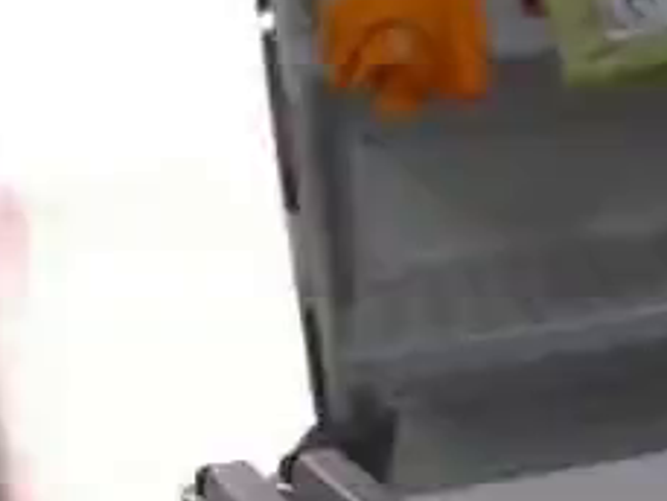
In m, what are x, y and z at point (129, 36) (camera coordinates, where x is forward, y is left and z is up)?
(1.725, 0.337, 0.367)

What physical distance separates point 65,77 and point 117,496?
75.7 centimetres

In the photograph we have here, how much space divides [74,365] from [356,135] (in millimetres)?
709

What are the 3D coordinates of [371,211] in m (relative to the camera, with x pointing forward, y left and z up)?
(1.513, -0.064, 0.062)

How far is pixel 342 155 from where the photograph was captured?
149.7cm

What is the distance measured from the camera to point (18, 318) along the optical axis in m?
1.840

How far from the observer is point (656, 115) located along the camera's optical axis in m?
1.453

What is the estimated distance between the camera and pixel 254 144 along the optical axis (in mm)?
1726

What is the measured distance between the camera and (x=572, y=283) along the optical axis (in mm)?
1283

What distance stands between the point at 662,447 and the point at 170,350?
2.887ft

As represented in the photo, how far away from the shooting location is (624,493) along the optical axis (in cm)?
57.5

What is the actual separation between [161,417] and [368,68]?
971 millimetres

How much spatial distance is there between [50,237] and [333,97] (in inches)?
24.47

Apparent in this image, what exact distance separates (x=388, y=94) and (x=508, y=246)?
0.493 metres

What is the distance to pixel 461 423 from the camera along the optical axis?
152.7 centimetres

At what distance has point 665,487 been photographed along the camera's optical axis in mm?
568

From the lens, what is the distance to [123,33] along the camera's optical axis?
67.92 inches

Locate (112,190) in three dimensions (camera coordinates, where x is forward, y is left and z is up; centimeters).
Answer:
(178.0, 37.1, 10.7)
